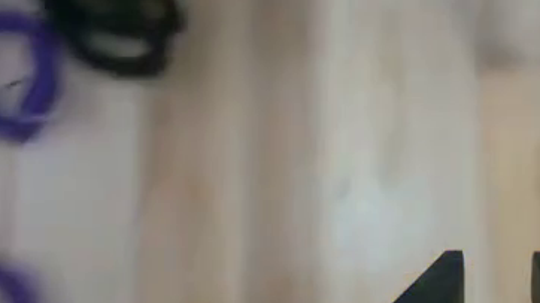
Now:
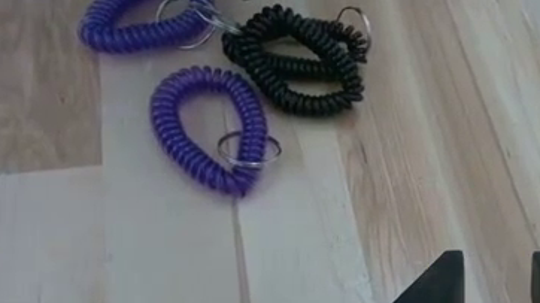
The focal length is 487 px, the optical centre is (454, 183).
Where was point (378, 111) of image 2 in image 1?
[193, 76]
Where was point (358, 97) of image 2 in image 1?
[165, 64]
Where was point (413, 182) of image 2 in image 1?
[207, 153]
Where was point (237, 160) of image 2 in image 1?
[19, 112]
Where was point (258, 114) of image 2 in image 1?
[53, 65]
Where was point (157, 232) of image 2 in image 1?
out of view
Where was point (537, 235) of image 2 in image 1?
[318, 221]
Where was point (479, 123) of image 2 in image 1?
[296, 104]
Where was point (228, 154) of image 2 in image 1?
[16, 99]
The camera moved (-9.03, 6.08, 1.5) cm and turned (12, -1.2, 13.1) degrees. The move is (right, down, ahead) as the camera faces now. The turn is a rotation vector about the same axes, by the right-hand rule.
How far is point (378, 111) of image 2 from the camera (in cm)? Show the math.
In image 1: (193, 76)
Lens distortion: small
Corrected for the turn = (193, 76) rotated by (-12, 1.2, -13.1) degrees = (203, 238)
Disparity in x = 203 - 378 = -175 px
Pixels from centre = 203 - 454 = -251 px
Depth = (focal length × move right - pixels from centre × move ahead) / disparity = (487 × (-9.03) - (-251) × 1.5) / (-175) = (-4397.61 - (-376.5)) / (-175) = -4021.11 / (-175) = 23.0 cm
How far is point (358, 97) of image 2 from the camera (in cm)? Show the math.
In image 1: (165, 64)
Lens distortion: small
Corrected for the turn = (165, 64) rotated by (-12, 1.2, -13.1) degrees = (175, 233)
Disparity in x = 175 - 358 = -183 px
Pixels from centre = 175 - 454 = -279 px
Depth = (focal length × move right - pixels from centre × move ahead) / disparity = (487 × (-9.03) - (-279) × 1.5) / (-183) = (-4397.61 - (-418.5)) / (-183) = -3979.11 / (-183) = 21.7 cm
